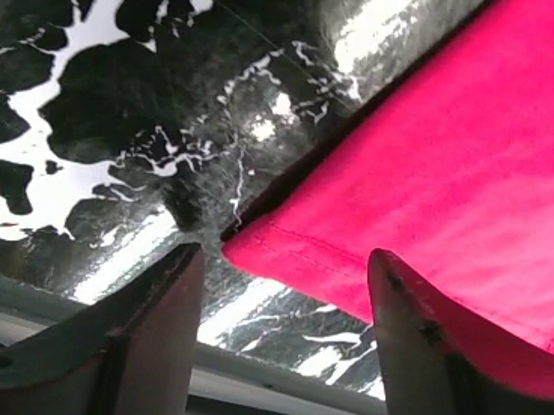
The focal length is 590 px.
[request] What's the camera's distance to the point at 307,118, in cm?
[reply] Roughly 13.3cm.
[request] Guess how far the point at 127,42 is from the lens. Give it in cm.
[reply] Roughly 11.1cm.
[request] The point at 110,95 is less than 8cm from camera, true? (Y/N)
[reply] N.
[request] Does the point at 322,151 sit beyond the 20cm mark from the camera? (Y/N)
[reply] N.
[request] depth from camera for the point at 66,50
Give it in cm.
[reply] Roughly 11.0cm.
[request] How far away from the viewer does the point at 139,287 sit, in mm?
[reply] Roughly 111mm.
